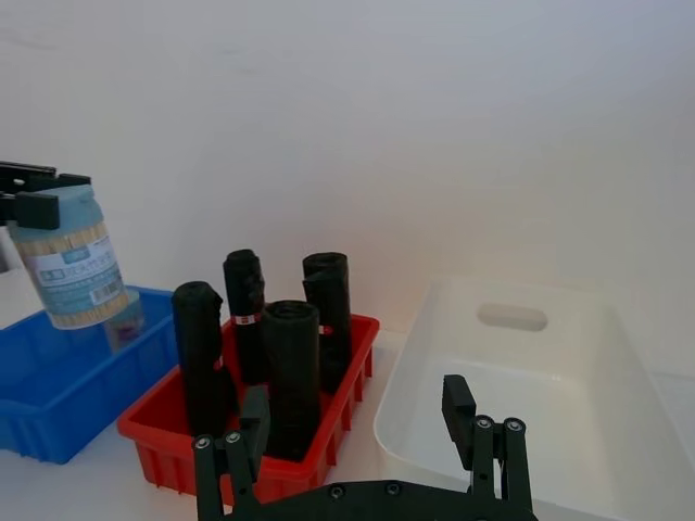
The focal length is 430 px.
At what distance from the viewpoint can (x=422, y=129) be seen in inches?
19.90

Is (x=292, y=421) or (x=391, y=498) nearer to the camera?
(x=391, y=498)

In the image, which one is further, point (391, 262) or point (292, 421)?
point (391, 262)

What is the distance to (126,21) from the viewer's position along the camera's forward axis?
0.578 metres

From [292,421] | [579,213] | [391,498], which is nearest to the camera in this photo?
[391,498]

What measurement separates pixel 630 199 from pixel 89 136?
2.466 ft

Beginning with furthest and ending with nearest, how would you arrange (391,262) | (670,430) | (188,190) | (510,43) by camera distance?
(188,190)
(391,262)
(510,43)
(670,430)

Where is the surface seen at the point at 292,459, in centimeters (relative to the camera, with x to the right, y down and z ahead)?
(-4.6, 17.2, 36.8)

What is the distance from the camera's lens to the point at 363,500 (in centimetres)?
11.1

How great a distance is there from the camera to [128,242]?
28.55 inches

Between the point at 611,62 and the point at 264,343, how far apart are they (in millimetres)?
430

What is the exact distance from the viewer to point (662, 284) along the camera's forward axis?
479 millimetres

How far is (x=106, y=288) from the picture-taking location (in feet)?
0.855

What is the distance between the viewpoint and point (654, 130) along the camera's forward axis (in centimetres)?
43.0

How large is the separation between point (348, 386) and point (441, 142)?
299 mm

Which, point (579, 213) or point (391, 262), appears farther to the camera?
point (391, 262)

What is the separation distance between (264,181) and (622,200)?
17.34 inches

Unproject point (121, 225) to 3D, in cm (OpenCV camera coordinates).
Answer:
(-37.8, -6.0, 71.5)

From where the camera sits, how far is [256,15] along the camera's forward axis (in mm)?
522

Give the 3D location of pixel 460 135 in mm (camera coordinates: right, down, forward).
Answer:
(133, -146, 494)

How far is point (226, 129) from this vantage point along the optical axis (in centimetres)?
59.0

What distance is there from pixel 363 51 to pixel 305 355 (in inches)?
14.14

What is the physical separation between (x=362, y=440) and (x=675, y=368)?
394 mm
